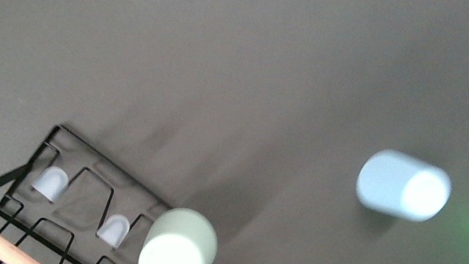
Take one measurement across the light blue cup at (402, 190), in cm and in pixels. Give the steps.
True size ≈ 7.8 cm
Edge pixels: (394, 216), (413, 157)
Apparent size = √((413 − 394)² + (216 − 157)²) = 62 px
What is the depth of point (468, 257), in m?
0.520
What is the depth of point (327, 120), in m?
0.448
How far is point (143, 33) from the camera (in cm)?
39.9
